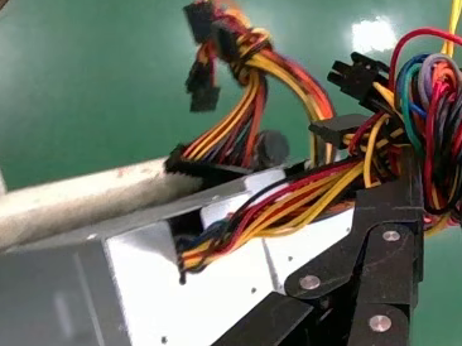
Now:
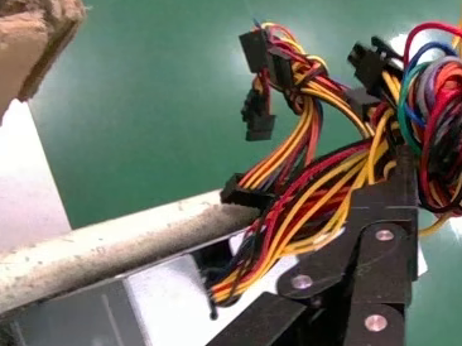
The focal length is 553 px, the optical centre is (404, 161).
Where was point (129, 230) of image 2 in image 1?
[66, 194]
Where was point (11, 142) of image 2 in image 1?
out of view
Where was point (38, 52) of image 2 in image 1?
out of view
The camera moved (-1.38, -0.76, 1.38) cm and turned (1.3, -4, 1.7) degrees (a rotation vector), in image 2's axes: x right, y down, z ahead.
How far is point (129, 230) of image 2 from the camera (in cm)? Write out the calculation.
In image 1: (66, 194)
Lens distortion: small
Without the rotation = (66, 194) rotated by (-1.3, 4, -1.7) degrees = (118, 214)
Shift in y = 214 - 230 = -16 px
Pixels from centre = 214 - 161 = 53 px
Depth = (focal length * move down - pixels from centre * move ahead) / shift = (553 * (-0.76) - 53 * 1.38) / (-16) = (-420.28 - 73.14) / (-16) = -493.42 / (-16) = 30.8 cm
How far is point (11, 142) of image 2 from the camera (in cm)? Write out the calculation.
In image 1: out of view, so can't triangulate
Depth by eye ≈ 49.2 cm
